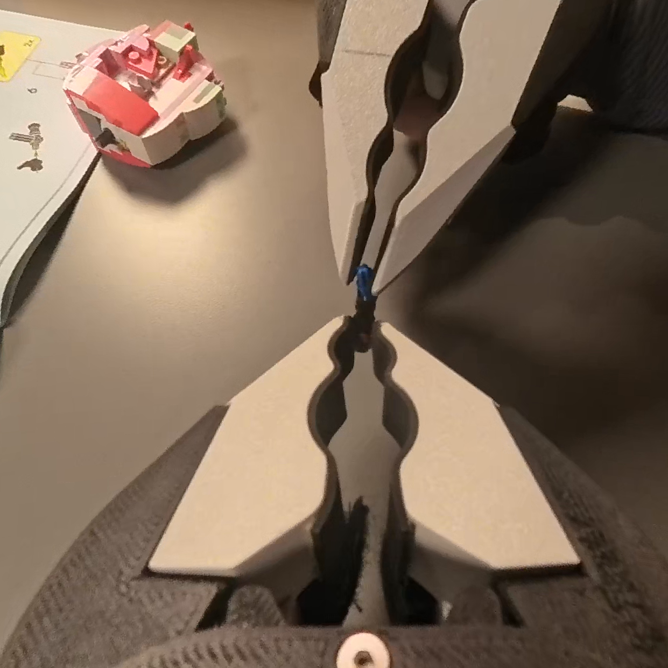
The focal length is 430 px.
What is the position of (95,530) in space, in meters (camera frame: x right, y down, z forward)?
(-0.037, 0.032, 0.070)

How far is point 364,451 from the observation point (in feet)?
0.555

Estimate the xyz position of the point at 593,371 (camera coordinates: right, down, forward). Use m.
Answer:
(0.117, 0.017, 0.183)

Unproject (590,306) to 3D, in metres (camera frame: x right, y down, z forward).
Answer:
(0.124, -0.013, 0.198)

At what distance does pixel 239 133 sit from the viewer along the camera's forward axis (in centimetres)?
25.0

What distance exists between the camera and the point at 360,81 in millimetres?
139

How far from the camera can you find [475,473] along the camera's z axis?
76 mm

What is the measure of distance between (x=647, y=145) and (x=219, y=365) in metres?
0.268

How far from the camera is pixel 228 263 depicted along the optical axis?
0.692 feet

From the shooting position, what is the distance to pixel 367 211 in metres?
0.136

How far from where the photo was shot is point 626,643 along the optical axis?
1.94 inches

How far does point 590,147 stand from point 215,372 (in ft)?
0.789

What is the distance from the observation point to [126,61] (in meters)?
0.228

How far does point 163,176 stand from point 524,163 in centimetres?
19.2

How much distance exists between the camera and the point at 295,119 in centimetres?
25.5

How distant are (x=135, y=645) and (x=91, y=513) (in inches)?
4.94
